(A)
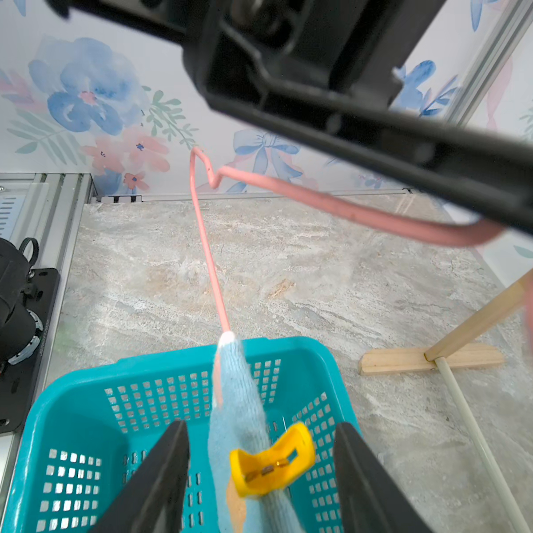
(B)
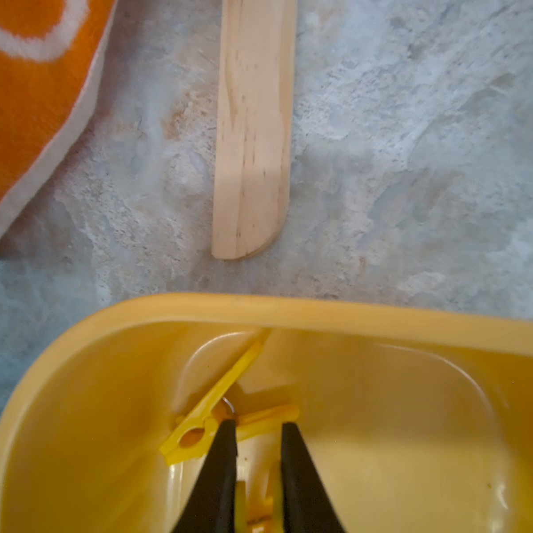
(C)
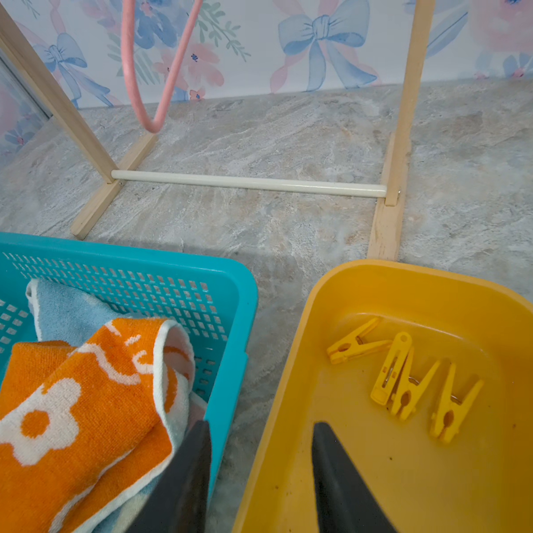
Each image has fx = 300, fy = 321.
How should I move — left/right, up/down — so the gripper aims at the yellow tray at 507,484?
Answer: The move is 160 millimetres right and 124 millimetres down.
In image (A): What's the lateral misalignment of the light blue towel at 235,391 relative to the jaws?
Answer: 17 millimetres left to line up with the light blue towel at 235,391.
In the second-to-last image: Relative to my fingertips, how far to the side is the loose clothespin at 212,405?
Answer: Should be 23 millimetres left.
